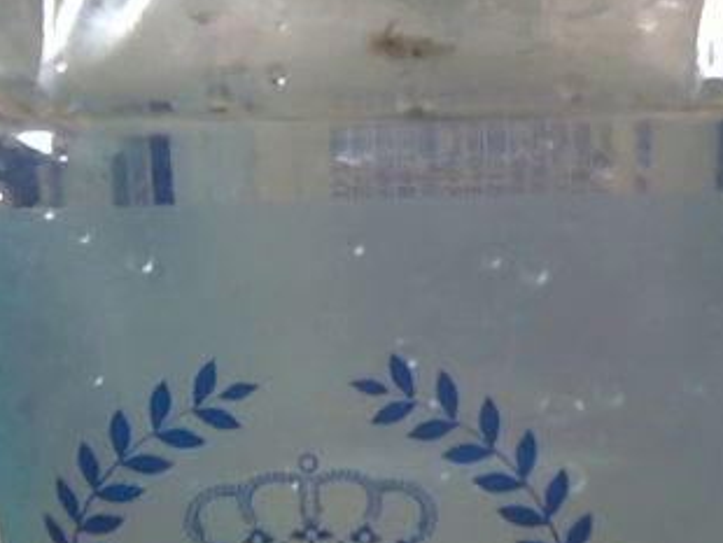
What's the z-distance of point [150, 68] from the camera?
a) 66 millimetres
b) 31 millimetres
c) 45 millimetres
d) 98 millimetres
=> c
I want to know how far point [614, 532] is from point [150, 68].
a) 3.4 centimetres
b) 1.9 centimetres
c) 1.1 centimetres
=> a
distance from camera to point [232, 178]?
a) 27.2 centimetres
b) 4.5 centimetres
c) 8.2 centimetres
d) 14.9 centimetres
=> b
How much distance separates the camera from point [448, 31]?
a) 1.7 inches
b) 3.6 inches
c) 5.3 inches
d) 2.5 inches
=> a
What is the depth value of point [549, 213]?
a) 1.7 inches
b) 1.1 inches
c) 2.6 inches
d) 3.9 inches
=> a
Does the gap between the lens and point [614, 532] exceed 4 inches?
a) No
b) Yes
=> a
